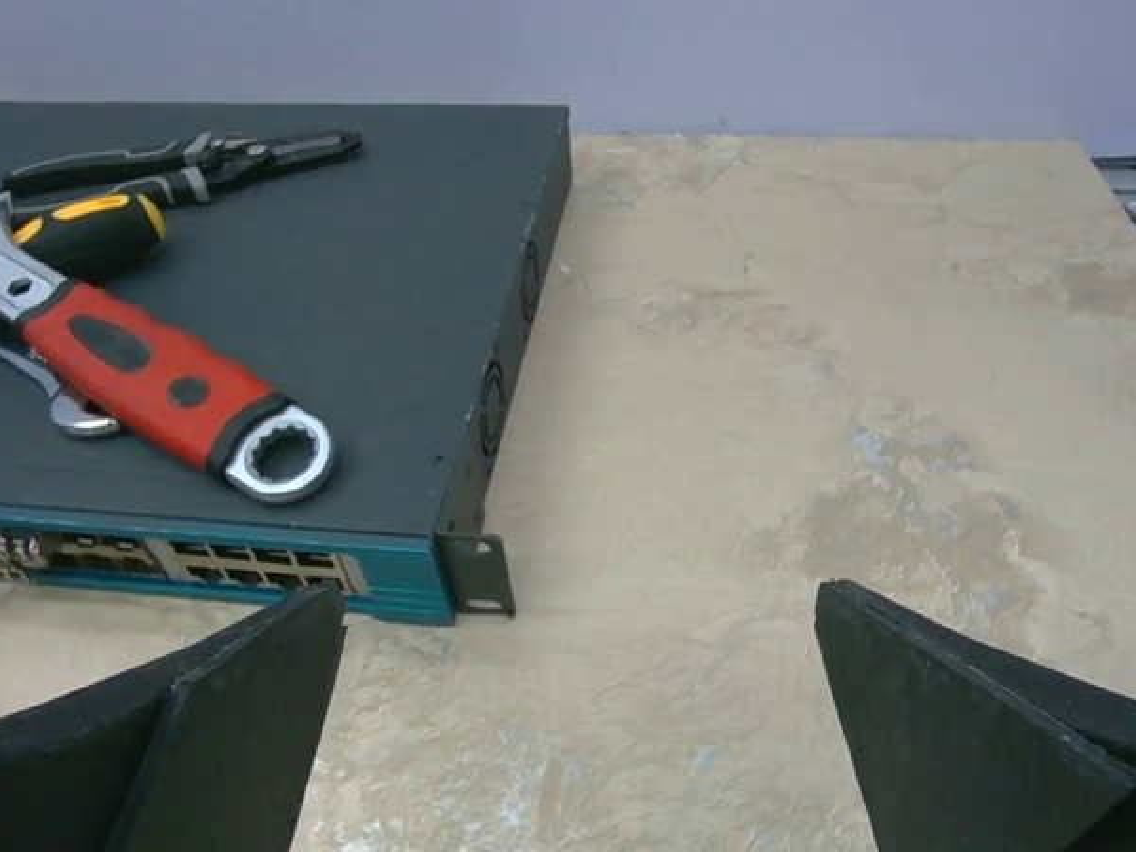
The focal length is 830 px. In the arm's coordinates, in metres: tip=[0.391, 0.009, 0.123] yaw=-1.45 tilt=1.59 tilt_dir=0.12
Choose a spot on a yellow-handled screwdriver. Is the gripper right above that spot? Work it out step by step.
Yellow-handled screwdriver: at (92, 234)
Where the gripper would land: (606, 848)
Error right in the image ~ -0.199 m
Error up in the image ~ 0.210 m
Image right, in the arm's axes = (cos(yaw), sin(yaw)) = (cos(-1.45), sin(-1.45)) = (0.121, -0.993)
Image up, in the arm's axes = (-sin(yaw), cos(yaw)) = (0.993, 0.121)
Move = error right * image right + error up * image up = -0.199 * (0.121, -0.993) + 0.210 * (0.993, 0.121) = (0.184, 0.223) m
Goal = tip + move = (0.391, 0.009) + (0.184, 0.223) = (0.575, 0.232) m
Distance to move = sqrt(0.184**2 + 0.223**2) = 0.289 m
Lined up (within 0.02 m)? 0.289 >= 0.02, so no
